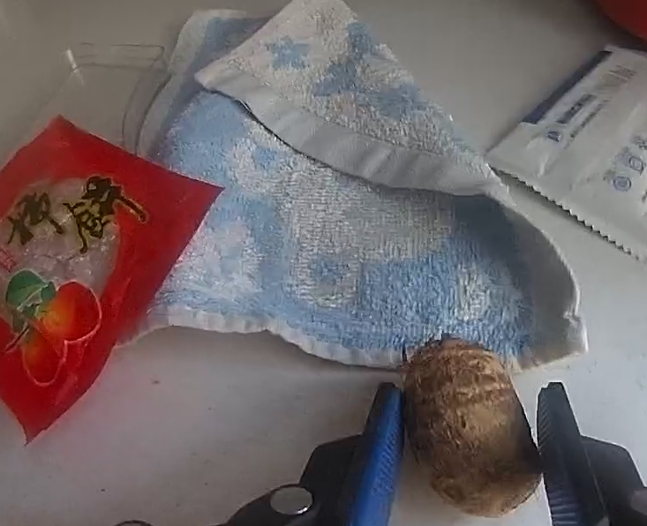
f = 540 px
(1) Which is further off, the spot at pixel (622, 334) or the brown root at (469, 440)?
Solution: the spot at pixel (622, 334)
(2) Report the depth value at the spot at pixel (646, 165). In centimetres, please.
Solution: 16.7 cm
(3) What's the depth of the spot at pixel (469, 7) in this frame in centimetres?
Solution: 25.1 cm
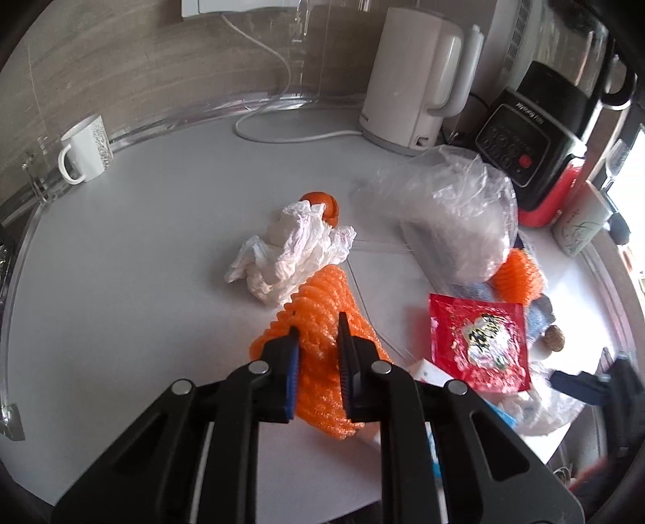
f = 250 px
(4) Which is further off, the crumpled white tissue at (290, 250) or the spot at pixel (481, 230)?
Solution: the spot at pixel (481, 230)
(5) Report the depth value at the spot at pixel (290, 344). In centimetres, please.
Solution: 9.2 cm
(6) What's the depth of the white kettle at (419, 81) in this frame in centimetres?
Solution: 26.4 cm
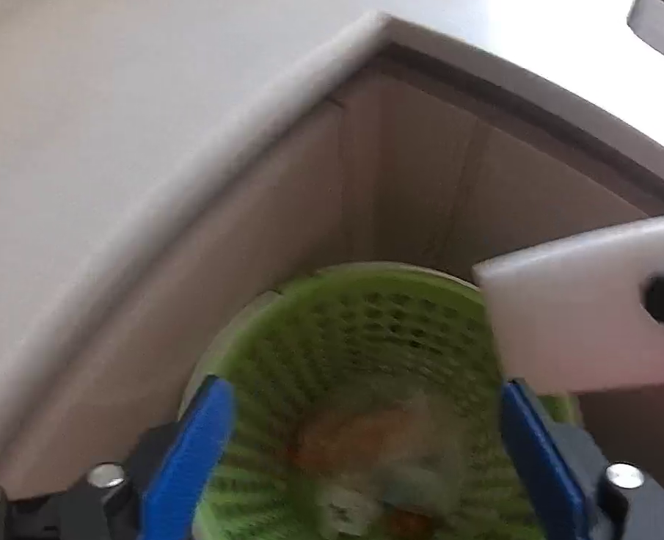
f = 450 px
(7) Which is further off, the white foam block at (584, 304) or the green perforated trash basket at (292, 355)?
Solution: the green perforated trash basket
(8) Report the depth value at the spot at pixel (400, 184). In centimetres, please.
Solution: 36.9 cm
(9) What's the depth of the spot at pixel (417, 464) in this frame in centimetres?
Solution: 44.3 cm
